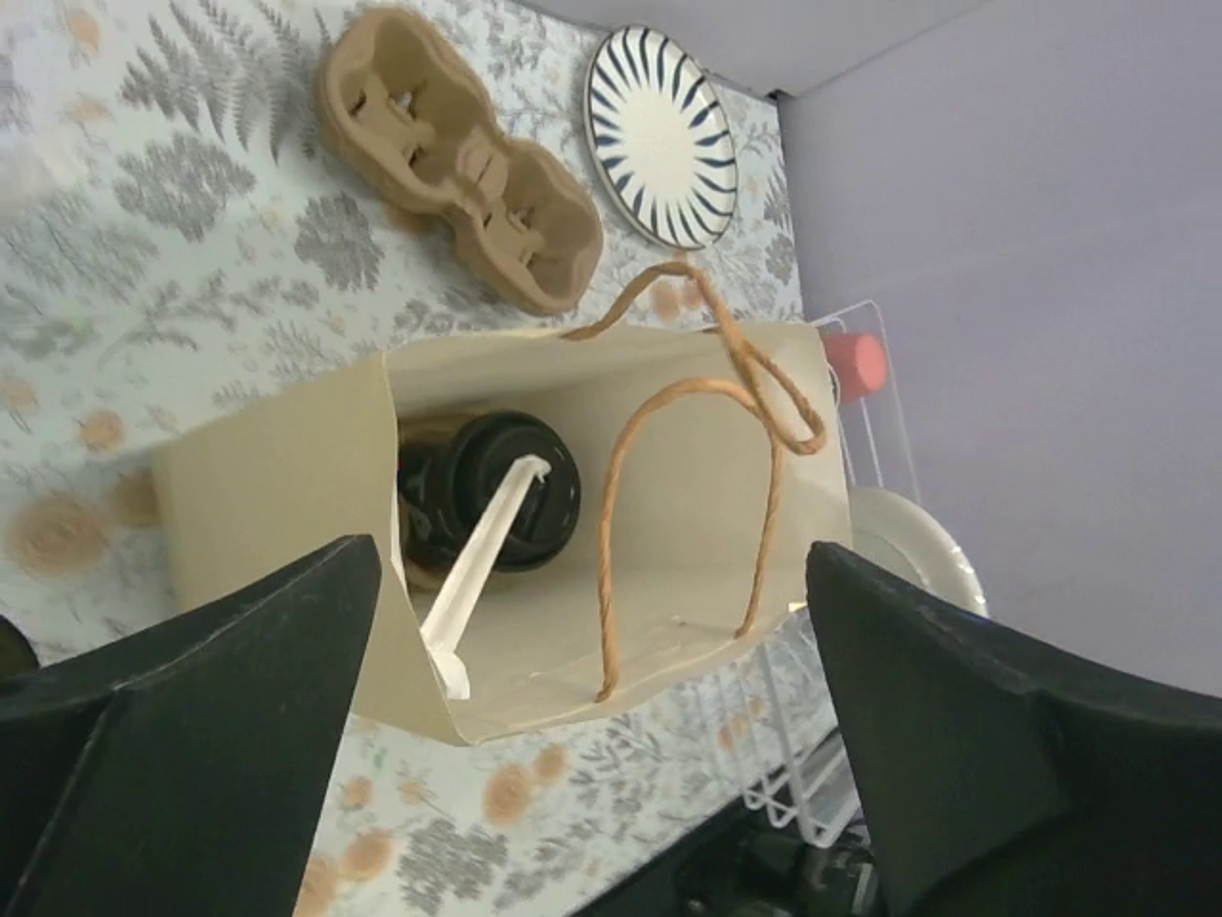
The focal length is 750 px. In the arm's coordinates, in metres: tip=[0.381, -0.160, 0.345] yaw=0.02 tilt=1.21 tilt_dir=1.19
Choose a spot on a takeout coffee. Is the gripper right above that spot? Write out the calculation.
Takeout coffee: at (459, 478)
Going straight down, the gripper lands at: (391, 562)
Error right in the image ~ 0.125 m
Error up in the image ~ 0.051 m
Image right, in the arm's axes = (cos(yaw), sin(yaw)) = (cos(0.02), sin(0.02)) = (1.000, 0.020)
Image up, in the arm's axes = (-sin(yaw), cos(yaw)) = (-0.020, 1.000)
Move = error right * image right + error up * image up = 0.125 * (1.000, 0.020) + 0.051 * (-0.020, 1.000) = (0.124, 0.053) m
New position = tip + move = (0.381, -0.160) + (0.124, 0.053) = (0.505, -0.107) m
Length of the move = sqrt(0.124**2 + 0.053**2) = 0.135 m
Lined up (within 0.02 m)? 0.135 >= 0.02, so no
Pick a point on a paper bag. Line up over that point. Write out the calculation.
Paper bag: at (268, 478)
Going straight down, the gripper lands at: (391, 562)
Error right in the image ~ -0.001 m
Error up in the image ~ 0.030 m
Image right, in the arm's axes = (cos(yaw), sin(yaw)) = (cos(0.02), sin(0.02)) = (1.000, 0.020)
Image up, in the arm's axes = (-sin(yaw), cos(yaw)) = (-0.020, 1.000)
Move = error right * image right + error up * image up = -0.001 * (1.000, 0.020) + 0.030 * (-0.020, 1.000) = (-0.002, 0.030) m
New position = tip + move = (0.381, -0.160) + (-0.002, 0.030) = (0.379, -0.130) m
Length of the move = sqrt((-0.002)**2 + 0.030**2) = 0.030 m
Lined up before moving (within 0.02 m)? 0.030 >= 0.02, so no
